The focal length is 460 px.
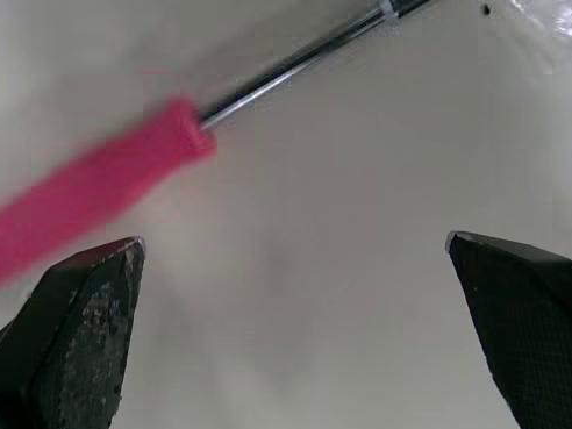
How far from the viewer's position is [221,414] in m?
0.17

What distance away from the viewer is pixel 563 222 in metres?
0.14

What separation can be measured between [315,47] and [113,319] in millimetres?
87

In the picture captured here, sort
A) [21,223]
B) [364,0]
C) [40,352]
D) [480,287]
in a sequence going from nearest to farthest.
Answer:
[40,352] < [480,287] < [364,0] < [21,223]

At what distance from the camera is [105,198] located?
0.462ft

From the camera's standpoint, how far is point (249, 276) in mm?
148

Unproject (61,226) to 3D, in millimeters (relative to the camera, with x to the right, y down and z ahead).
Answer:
(-74, 4, 146)

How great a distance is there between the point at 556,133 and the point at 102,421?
0.13 meters

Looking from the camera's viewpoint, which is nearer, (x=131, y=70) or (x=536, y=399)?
(x=536, y=399)

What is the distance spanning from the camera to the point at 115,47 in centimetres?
12.9

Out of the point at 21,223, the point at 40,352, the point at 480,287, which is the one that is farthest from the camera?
the point at 21,223

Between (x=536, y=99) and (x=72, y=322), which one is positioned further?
(x=536, y=99)

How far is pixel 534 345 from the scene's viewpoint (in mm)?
76

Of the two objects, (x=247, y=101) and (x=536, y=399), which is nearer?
(x=536, y=399)

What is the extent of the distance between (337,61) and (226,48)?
31 millimetres

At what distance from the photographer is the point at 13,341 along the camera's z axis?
59mm

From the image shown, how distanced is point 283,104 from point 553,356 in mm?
89

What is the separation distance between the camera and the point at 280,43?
0.408ft

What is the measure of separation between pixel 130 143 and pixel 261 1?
0.180 feet

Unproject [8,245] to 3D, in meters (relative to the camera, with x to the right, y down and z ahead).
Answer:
(-0.097, 0.011, 0.153)

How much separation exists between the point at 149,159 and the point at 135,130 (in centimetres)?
1.1

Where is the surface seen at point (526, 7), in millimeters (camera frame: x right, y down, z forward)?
(62, -54, 120)

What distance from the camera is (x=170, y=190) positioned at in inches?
5.57
